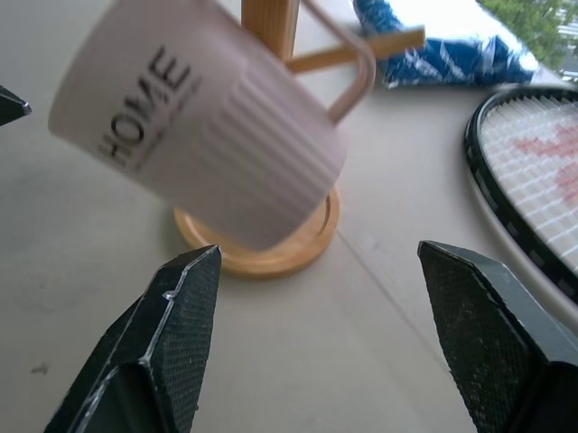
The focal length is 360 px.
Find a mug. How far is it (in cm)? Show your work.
Pixel: (203, 135)
Edges: (102, 19), (343, 163)
Apparent span = sqrt((343 - 102)^2 + (163 - 19)^2) = 281 px
True span ≈ 10.5 cm
Distance from the camera = focal length * true span / apparent span = 360 * 10.5 / 281 = 13.5 cm
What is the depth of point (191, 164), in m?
0.14
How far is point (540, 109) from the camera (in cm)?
33.2
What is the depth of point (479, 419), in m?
0.07
